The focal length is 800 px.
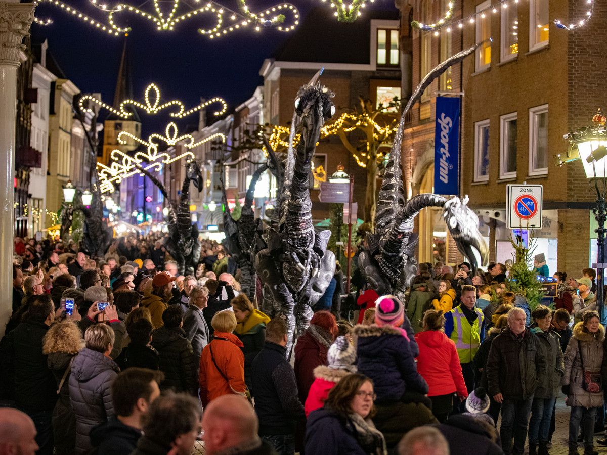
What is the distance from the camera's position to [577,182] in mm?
19156

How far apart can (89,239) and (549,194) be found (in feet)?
40.5

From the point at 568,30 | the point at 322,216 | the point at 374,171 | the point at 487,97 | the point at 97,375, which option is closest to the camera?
the point at 97,375

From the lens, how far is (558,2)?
1971 cm

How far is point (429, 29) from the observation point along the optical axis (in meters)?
14.6

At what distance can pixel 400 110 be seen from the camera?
3133 centimetres

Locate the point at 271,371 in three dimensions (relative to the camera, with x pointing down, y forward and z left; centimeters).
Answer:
(115, 636, 25)

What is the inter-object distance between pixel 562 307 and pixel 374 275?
10.0 ft

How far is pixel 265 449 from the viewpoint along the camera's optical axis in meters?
3.86

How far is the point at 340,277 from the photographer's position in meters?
14.3

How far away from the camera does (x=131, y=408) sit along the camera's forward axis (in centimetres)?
459

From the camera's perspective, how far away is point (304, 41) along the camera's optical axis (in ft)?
148

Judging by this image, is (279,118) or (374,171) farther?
(279,118)

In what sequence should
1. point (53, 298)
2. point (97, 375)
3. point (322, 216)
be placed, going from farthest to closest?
point (322, 216)
point (53, 298)
point (97, 375)

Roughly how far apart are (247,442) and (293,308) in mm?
6459

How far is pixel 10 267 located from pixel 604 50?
49.7 ft

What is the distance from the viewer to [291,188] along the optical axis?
381 inches

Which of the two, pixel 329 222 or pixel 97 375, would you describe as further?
pixel 329 222

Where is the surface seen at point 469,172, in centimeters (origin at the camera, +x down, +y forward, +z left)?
(-173, 2496, -520)

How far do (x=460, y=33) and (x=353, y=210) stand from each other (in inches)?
344

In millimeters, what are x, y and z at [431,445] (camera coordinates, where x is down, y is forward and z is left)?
(992, 3635, -584)

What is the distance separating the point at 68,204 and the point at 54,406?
2419 cm

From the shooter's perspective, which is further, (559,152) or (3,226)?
(559,152)
